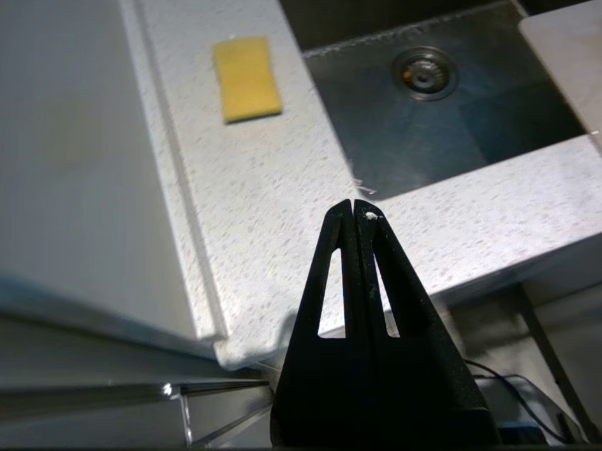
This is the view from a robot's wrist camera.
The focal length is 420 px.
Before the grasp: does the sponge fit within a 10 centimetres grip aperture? yes
